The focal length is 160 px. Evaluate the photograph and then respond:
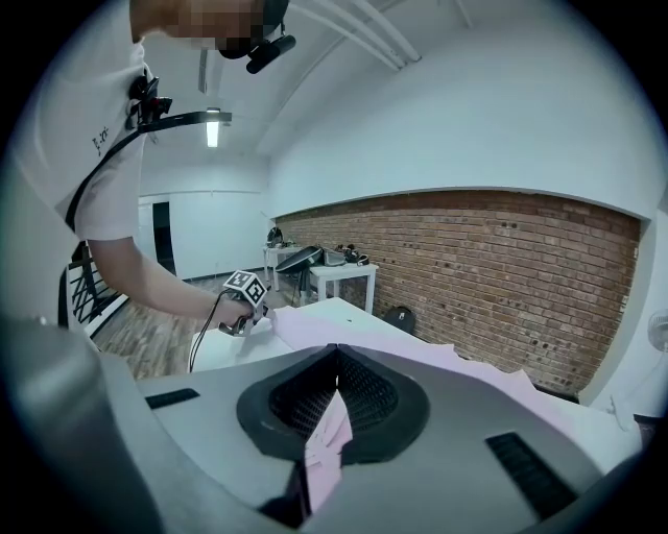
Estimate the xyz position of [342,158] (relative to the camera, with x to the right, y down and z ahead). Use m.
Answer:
(0.061, -1.296, 1.593)

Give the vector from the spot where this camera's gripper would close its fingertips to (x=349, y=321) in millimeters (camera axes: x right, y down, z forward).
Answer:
(48, 131, 433)

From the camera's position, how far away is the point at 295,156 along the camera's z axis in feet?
7.855

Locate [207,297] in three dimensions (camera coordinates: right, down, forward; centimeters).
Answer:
(-27.6, 5.9, 27.5)

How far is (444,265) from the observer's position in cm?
112.5

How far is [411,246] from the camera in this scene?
4.342ft

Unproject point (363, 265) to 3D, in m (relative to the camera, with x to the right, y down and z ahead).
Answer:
(0.235, -0.039, 1.395)

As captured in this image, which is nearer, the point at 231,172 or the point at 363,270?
the point at 363,270

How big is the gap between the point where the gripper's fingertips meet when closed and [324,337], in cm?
38.1

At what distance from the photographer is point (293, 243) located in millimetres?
2943

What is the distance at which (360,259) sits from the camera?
57.47 inches

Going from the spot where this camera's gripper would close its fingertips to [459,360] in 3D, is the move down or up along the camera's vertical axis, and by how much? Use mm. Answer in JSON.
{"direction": "down", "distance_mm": 184}

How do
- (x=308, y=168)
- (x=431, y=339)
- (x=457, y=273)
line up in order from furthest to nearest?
(x=308, y=168) > (x=431, y=339) > (x=457, y=273)

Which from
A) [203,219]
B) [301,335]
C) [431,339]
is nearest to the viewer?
[301,335]

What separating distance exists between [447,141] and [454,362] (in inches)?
53.07

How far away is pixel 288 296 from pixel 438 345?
2391 mm

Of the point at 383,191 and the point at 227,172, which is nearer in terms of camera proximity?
the point at 383,191

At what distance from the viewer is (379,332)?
47.8 centimetres

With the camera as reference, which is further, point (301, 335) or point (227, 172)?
point (227, 172)

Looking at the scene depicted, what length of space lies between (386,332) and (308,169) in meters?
2.492

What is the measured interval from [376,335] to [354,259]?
1038 mm

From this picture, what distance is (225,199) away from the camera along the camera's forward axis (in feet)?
10.371

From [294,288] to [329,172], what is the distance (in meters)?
1.995

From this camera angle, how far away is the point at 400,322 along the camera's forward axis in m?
1.353

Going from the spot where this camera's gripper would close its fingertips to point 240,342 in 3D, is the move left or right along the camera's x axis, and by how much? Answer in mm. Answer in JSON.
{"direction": "left", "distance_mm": 285}

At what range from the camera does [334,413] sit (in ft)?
0.731

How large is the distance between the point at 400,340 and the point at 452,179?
1124 mm
